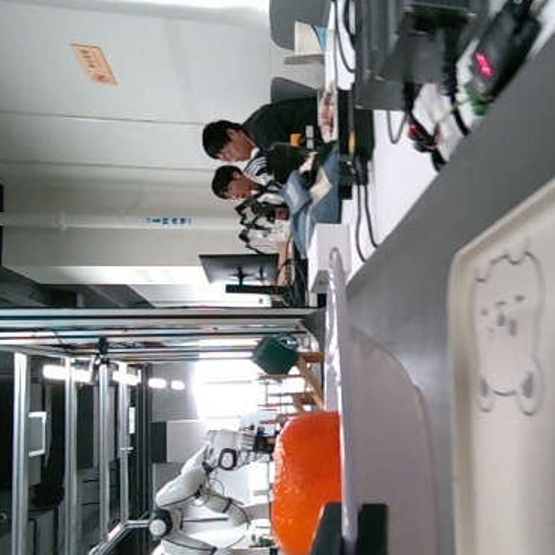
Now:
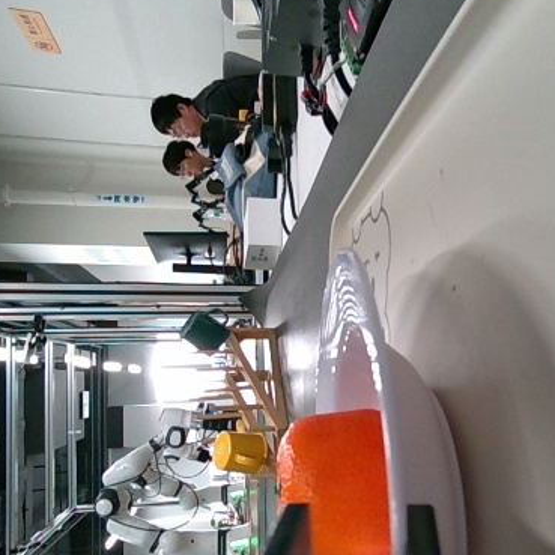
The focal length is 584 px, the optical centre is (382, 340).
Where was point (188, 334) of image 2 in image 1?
[259, 359]
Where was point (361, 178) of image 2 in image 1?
[505, 222]
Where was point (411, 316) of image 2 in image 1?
out of view
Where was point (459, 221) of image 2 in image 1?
out of view
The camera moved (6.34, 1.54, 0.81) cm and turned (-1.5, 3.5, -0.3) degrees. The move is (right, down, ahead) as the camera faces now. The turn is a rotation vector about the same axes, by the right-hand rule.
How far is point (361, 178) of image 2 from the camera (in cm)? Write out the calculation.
In image 1: (505, 222)
Lens distortion: small
Without the rotation = (505, 222) rotated by (1.5, -3.5, 0.3) degrees = (469, 208)
Disparity in x = 469 - 361 = 108 px
Pixels from centre = 469 - 382 = 87 px
Depth = (focal length * move right - pixels from centre * move ahead) / disparity = (584 * 6.34 - 87 * 0.81) / 108 = (3702.56 - 70.47) / 108 = 3632.09 / 108 = 33.6 cm
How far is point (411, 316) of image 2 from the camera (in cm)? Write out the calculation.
In image 1: out of view, so can't triangulate
Depth by eye ~ 27.2 cm
